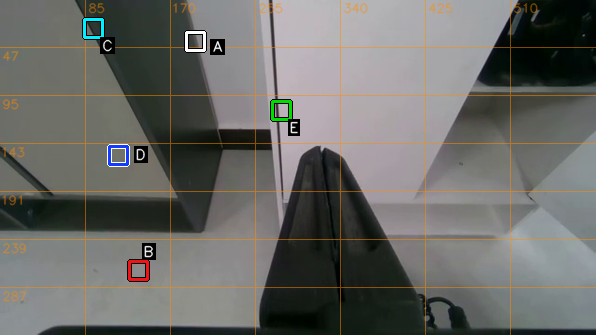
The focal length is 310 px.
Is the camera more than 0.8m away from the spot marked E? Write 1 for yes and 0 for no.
0
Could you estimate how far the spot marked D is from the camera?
roughly 0.401m
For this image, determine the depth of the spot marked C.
roughly 0.273m
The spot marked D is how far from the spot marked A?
roughly 0.236m
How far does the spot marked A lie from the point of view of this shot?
roughly 0.508m
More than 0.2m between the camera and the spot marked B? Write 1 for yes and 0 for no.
1
